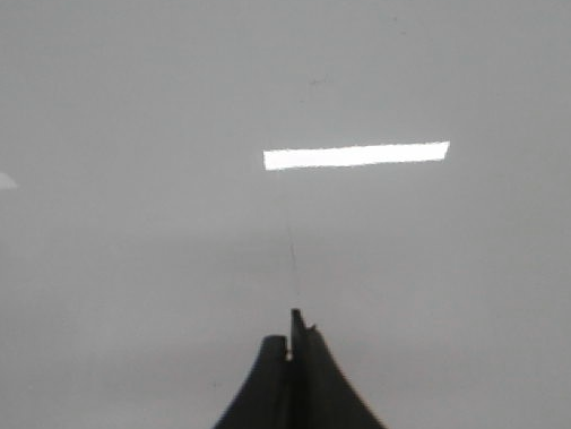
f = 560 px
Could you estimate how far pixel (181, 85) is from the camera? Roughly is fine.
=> about 32 cm
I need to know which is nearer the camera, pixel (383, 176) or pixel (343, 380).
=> pixel (343, 380)
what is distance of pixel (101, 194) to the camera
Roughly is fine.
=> about 32 cm
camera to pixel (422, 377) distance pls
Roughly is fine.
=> about 30 cm
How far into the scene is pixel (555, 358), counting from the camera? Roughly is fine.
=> about 29 cm
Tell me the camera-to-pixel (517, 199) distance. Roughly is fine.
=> about 30 cm
